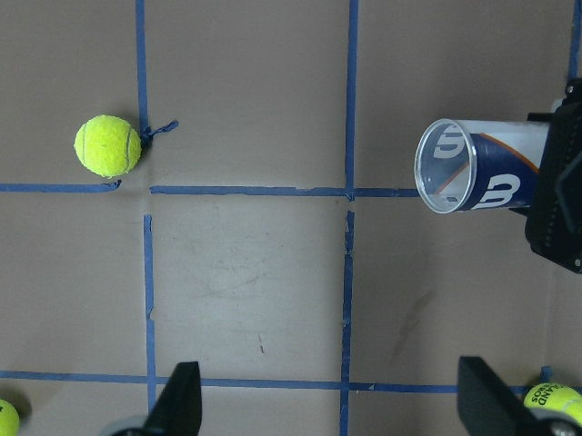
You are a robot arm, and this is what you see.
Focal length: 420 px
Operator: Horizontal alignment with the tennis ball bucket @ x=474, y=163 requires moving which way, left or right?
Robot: My answer: right.
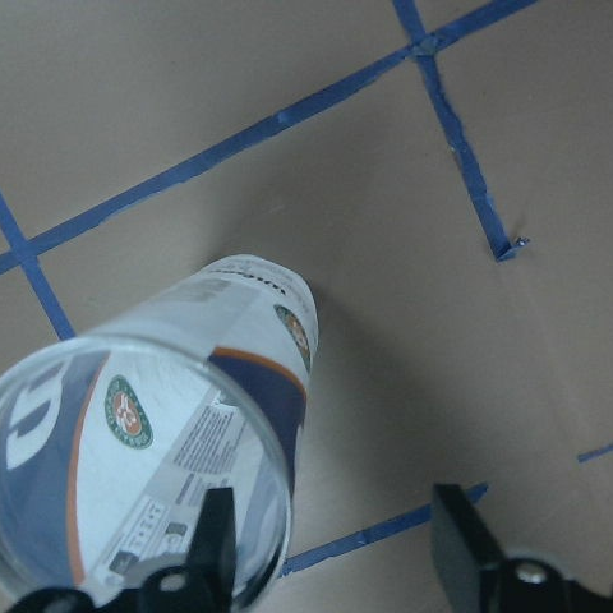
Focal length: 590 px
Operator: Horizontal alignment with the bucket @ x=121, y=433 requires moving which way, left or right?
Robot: My answer: left.
